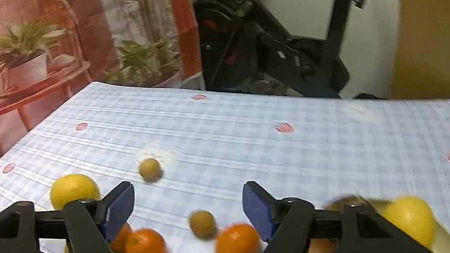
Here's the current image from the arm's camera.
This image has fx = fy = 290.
Question: Turn the photo upside down with a half-turn. Is the yellow fruit at (70,187) then to the left or right of the small round yellow-brown fruit at (202,224)?
A: left
B: right
Answer: B

Question: Nudge the small round yellow-brown fruit at (202,224) a little rightward in the picture: are the yellow fruit at (70,187) and the small round yellow-brown fruit at (202,224) then closer together or further apart?
A: further apart
B: closer together
Answer: A

